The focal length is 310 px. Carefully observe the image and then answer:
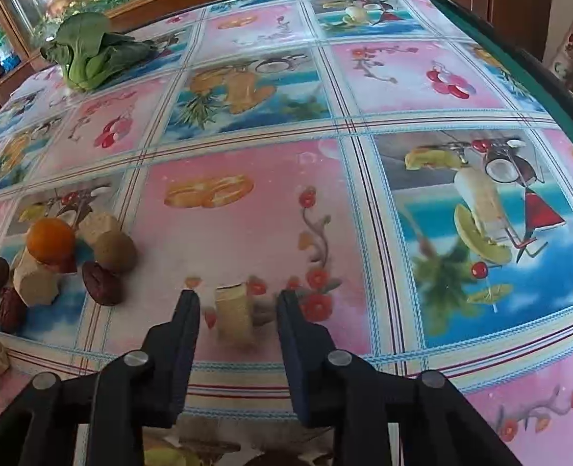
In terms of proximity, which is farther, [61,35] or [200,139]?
[61,35]

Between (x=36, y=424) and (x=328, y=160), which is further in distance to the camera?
(x=328, y=160)

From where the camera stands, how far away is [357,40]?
0.896 ft

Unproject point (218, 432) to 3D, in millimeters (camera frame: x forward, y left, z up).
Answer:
(105, 24, -80)

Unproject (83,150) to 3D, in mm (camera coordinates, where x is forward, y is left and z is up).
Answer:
(232, 180, 73)

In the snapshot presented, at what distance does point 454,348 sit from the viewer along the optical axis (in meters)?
0.112

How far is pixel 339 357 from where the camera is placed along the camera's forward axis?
0.255 feet

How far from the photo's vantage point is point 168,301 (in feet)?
0.463

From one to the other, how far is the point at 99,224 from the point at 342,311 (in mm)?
140

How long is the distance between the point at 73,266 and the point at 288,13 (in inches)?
14.87

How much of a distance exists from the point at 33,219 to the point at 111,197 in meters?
0.084

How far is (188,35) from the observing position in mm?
349

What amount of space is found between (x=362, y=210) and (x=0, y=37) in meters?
1.633

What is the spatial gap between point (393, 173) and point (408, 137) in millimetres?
35

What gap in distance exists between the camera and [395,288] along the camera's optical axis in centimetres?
13.1

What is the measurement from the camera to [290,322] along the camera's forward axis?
9.4 centimetres

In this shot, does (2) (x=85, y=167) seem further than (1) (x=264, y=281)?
Yes

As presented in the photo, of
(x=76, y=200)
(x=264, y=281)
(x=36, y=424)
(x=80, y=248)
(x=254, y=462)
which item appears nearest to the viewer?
(x=36, y=424)

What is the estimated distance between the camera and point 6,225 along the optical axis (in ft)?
0.638

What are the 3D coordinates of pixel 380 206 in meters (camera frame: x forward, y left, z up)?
(0.156, -0.048, 0.013)

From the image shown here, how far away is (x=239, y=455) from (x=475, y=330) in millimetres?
108

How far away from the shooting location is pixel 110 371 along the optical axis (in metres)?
0.066

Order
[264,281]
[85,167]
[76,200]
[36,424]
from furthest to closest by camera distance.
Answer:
[85,167] > [76,200] > [264,281] > [36,424]
